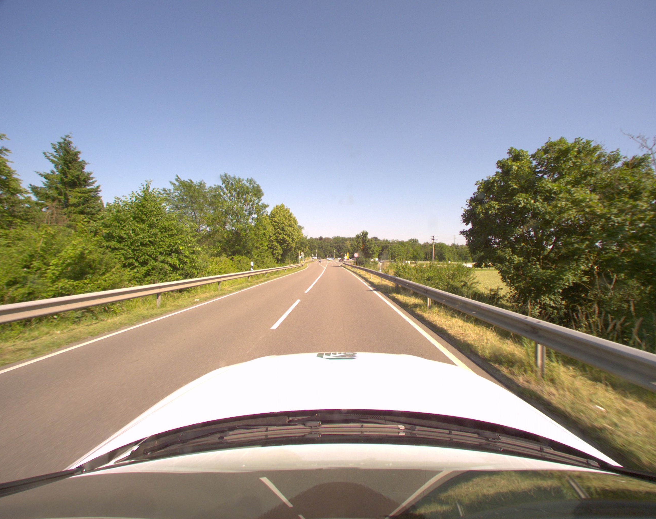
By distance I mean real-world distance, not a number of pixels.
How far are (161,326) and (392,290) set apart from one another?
8.67m

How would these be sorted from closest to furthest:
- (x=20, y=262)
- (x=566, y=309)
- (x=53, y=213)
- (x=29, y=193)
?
(x=20, y=262) → (x=566, y=309) → (x=29, y=193) → (x=53, y=213)

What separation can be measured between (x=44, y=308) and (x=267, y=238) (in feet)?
85.1

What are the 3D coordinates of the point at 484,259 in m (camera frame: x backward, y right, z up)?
(-9.52, 6.12, 0.01)

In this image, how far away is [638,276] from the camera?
504 cm

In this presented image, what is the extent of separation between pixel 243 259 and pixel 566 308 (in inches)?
867

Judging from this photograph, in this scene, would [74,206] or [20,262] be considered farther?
[74,206]

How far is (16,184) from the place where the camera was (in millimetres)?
14847

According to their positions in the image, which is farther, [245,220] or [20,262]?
[245,220]

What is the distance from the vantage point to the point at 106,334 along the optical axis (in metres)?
5.23

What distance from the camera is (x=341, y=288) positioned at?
41.8ft

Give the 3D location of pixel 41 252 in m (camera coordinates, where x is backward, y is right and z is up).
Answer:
(-7.09, -8.01, 0.19)

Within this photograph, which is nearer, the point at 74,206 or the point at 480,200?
the point at 480,200

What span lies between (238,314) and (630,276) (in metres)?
9.16

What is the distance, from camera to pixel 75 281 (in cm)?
726

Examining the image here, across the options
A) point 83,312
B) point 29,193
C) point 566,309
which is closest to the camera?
point 83,312

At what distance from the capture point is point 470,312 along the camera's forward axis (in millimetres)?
4665

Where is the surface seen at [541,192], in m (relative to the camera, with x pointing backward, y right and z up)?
(-7.14, 6.29, 1.94)

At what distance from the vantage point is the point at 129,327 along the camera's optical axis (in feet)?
19.4

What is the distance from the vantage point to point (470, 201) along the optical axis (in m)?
9.03

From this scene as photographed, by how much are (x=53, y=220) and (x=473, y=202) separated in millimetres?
38227

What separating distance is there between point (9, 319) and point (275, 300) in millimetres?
5995

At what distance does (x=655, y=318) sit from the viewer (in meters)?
4.72
